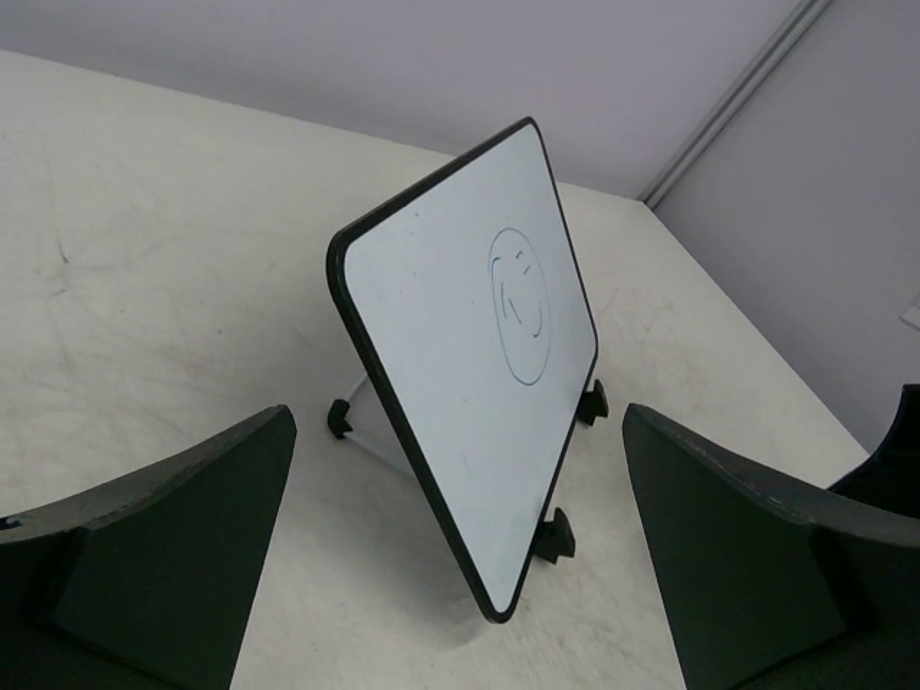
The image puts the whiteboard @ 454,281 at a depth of eleven inches.
